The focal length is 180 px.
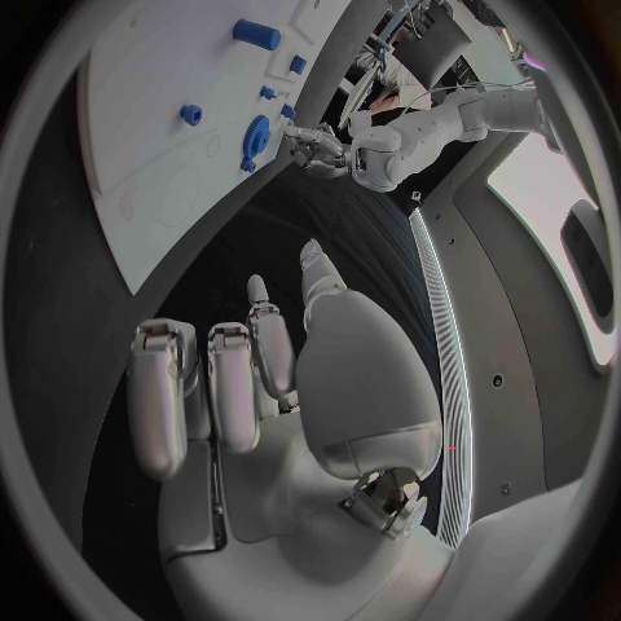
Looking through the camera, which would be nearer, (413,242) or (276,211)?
(276,211)

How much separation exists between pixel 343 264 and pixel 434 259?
1703mm

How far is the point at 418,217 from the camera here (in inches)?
100.71

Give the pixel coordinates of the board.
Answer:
(155,170)

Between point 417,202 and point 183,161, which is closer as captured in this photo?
point 183,161

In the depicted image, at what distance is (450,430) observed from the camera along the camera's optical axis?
32.74 inches

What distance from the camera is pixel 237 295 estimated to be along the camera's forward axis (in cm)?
53.6

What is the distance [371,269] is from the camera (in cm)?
108.3

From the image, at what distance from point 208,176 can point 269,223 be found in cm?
59.5

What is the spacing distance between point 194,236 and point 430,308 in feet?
6.525

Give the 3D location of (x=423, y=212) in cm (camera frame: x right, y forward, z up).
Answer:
(208.0, 247.2, 139.2)

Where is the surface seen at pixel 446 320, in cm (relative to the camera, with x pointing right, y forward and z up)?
(131.7, 130.9, -6.6)

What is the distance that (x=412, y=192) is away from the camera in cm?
255.8

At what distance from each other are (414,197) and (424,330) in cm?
247.5

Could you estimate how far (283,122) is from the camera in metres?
0.285

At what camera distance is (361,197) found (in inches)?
64.59

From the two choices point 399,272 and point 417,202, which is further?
point 417,202

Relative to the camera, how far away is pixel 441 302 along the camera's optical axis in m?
1.456
